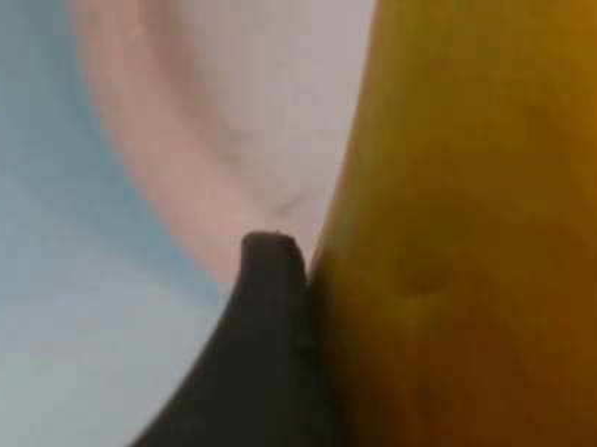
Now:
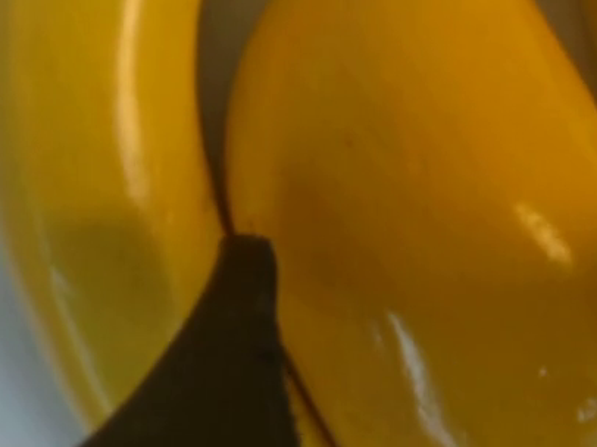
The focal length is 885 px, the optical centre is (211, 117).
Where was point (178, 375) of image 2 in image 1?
on the gripper
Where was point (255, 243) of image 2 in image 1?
on the gripper
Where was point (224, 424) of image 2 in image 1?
on the gripper
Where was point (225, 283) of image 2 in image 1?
on the gripper
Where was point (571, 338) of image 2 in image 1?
out of view
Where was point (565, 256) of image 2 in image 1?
out of view
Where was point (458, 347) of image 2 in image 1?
out of view
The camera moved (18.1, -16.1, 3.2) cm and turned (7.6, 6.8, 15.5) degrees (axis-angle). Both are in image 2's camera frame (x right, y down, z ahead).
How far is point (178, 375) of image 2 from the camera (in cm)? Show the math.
Match in image 1: it moves with the camera, so can't triangulate
Estimated depth ≈ 7.5 cm
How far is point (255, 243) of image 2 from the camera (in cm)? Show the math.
Match in image 1: it moves with the camera, so can't triangulate
Estimated depth ≈ 11.0 cm
